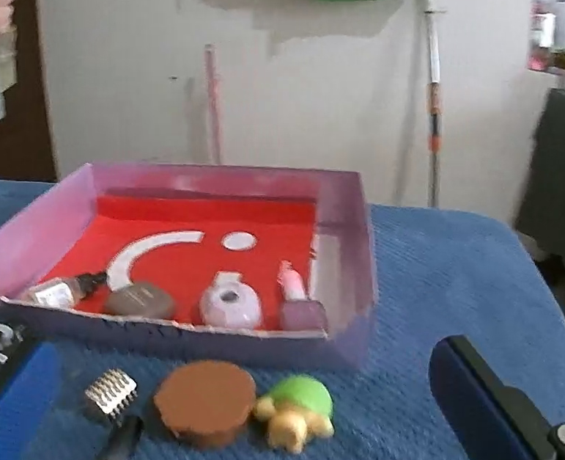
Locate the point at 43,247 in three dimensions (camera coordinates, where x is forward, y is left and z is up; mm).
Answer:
(402, 236, -19)

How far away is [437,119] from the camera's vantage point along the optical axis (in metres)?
1.303

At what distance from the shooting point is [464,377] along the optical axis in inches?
3.69

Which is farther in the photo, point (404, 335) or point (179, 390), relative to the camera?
point (404, 335)

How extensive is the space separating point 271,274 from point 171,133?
49.09 inches

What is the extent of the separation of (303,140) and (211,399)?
1317mm

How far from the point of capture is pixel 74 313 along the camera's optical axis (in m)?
0.294

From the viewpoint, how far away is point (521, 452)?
6.7 cm

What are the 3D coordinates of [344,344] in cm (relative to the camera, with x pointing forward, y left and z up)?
(28.9, -4.1, -7.5)

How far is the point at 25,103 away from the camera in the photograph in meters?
1.360

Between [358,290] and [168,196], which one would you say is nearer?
[358,290]

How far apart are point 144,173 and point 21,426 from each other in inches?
17.01

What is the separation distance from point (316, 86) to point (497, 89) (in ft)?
2.041

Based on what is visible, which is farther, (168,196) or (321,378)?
(168,196)

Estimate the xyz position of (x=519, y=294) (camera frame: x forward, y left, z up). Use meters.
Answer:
(0.382, -0.226, -0.062)

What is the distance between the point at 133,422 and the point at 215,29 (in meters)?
1.354

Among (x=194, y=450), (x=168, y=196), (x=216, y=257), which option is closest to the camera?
(x=194, y=450)

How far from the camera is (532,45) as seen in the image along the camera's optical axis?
1.263 metres

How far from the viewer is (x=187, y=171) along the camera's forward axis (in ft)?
1.581

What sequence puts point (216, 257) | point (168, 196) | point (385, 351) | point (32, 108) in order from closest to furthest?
point (385, 351)
point (216, 257)
point (168, 196)
point (32, 108)

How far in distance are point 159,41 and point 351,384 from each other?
1391 mm

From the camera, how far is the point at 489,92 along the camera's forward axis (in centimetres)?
135.4

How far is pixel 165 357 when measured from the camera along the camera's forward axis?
31.3cm
